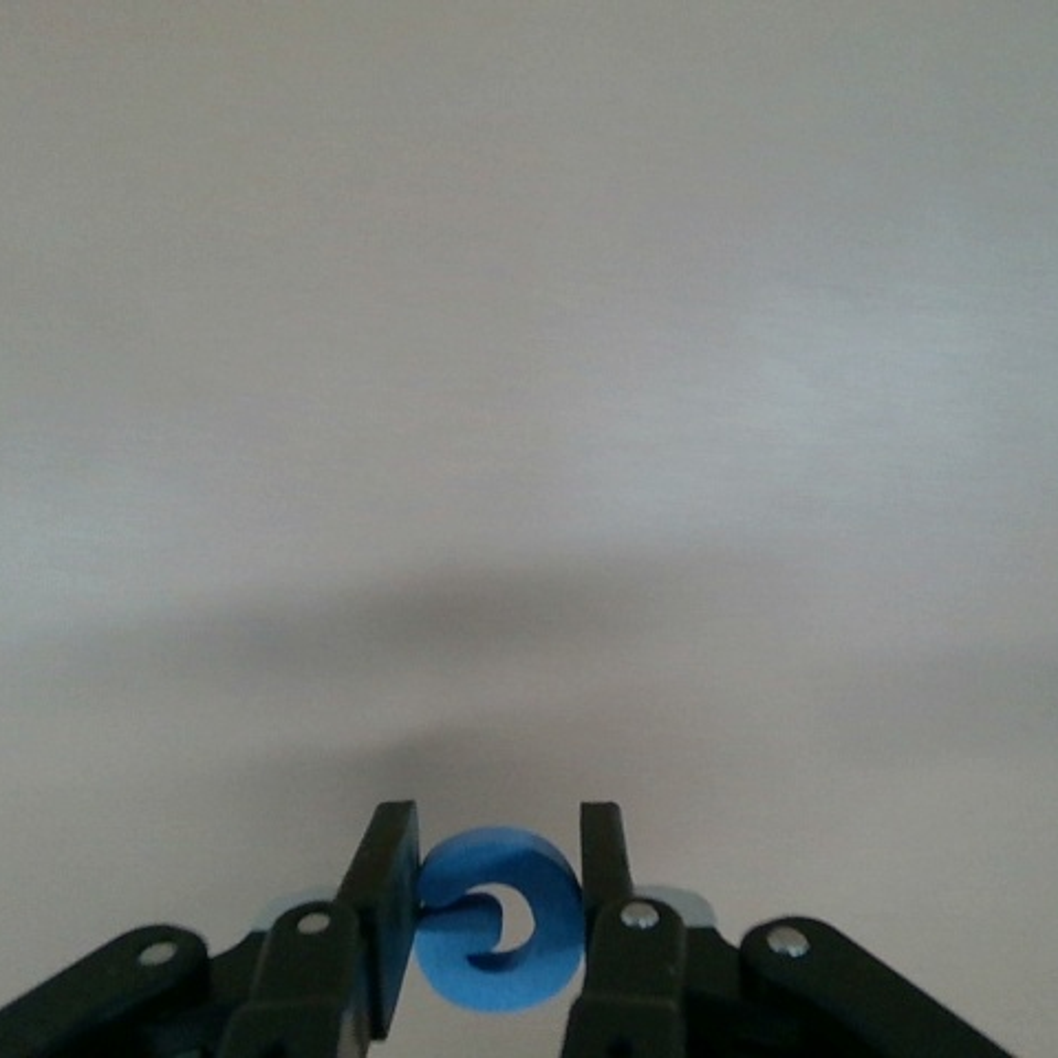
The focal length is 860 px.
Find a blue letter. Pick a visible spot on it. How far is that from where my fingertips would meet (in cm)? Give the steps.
Where the fingertips would meet: at (498, 843), depth ≈ 16.4 cm
Blue letter: at (492, 948), depth ≈ 14.9 cm
Ahead = object depth - fingertip depth = 14.9 - 16.4 = -1.5 cm
Right of the fingertips ≈ 0.0 cm
Down from the fingertips ≈ 1.3 cm
Total distance = √(ahead² + right² + down²) = √((-1.5)² + 0.0² + 1.3²) = 2.0 cm
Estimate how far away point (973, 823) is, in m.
0.284
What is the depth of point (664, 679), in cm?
29.3
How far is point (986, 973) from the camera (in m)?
0.286
